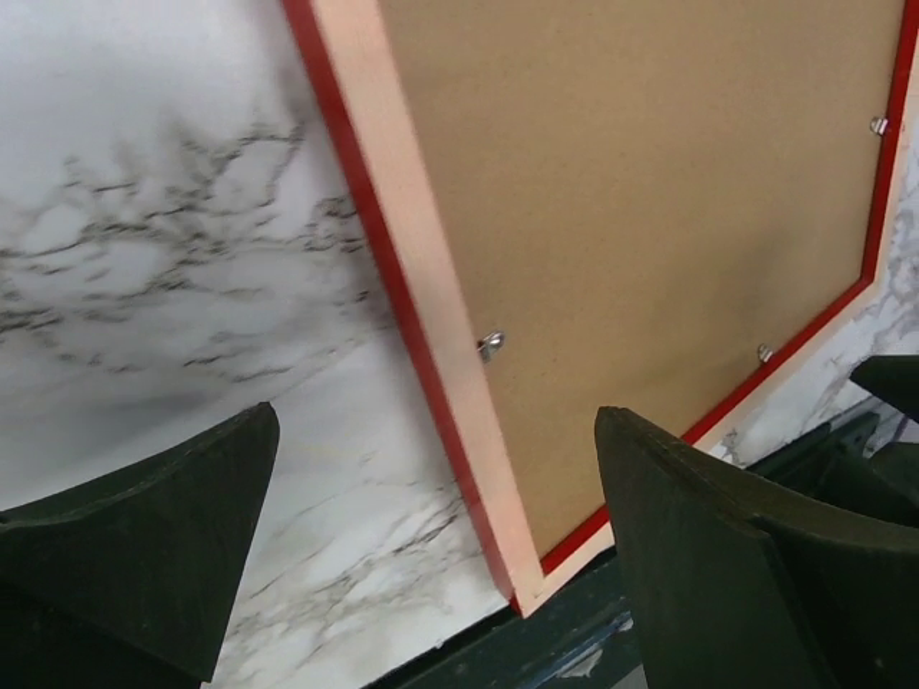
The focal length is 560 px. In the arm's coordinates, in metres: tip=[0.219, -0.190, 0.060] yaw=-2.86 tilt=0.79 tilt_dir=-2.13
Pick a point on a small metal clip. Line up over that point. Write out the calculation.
Small metal clip: at (491, 342)
Going straight down, the gripper lands at: (357, 365)
Gap right in the picture ≈ 0.048 m
Gap up in the picture ≈ 0.000 m
Picture right, in the arm's axes = (cos(yaw), sin(yaw)) = (cos(-2.86), sin(-2.86)) = (-0.961, -0.278)
Picture up, in the arm's axes = (-sin(yaw), cos(yaw)) = (0.278, -0.961)
Move = gap right × picture right + gap up × picture up = 0.048 × (-0.961, -0.278) + 0.000 × (0.278, -0.961) = (-0.046, -0.013) m
New position = tip + move = (0.219, -0.190) + (-0.046, -0.013) = (0.173, -0.203) m
Distance to move = √((-0.046)² + (-0.013)²) = 0.048 m
Lined up before moving (within 0.02 m)? 0.048 ≥ 0.02, so no
